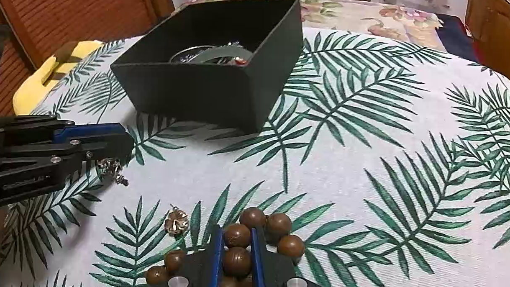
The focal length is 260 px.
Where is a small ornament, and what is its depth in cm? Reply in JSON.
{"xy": [176, 223], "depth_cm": 15.1}
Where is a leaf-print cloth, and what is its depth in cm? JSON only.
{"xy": [406, 161], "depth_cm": 14.4}
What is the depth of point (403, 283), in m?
0.10
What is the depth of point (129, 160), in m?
0.20
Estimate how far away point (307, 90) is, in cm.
20.0
